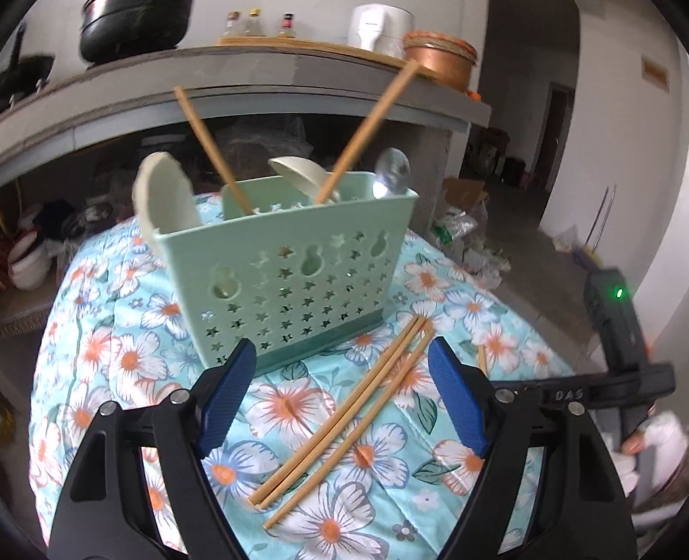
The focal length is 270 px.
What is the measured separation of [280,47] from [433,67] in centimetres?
43.0

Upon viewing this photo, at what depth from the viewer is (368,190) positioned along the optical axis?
0.236 m

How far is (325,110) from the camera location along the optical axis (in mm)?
447

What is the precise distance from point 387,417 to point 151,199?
22.5 centimetres

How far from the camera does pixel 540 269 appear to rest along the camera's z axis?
1.542 m

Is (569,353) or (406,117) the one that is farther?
(569,353)

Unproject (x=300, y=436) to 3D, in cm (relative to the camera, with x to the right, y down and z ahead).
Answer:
(-3.2, 11.4, 17.5)

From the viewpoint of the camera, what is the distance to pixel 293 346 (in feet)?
0.744

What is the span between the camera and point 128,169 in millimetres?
561

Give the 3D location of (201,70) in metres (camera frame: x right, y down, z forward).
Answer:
(-0.203, -0.295, 0.262)

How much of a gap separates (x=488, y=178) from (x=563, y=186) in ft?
6.673

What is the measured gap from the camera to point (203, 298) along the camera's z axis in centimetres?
14.7

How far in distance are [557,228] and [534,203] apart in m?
1.421

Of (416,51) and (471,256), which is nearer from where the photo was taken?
(416,51)

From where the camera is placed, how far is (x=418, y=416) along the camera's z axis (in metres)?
0.200

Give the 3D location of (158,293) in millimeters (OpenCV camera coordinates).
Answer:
(-200, 16, 245)

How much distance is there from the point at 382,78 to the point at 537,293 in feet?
4.758

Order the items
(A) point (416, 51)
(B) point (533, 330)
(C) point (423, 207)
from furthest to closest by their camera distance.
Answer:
(C) point (423, 207) > (A) point (416, 51) > (B) point (533, 330)

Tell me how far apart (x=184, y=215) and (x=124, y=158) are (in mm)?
731

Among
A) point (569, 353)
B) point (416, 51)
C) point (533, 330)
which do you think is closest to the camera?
point (533, 330)

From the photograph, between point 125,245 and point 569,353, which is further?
point 569,353

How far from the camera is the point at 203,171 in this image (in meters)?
0.742

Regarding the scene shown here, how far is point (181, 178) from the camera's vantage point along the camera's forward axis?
0.152 m
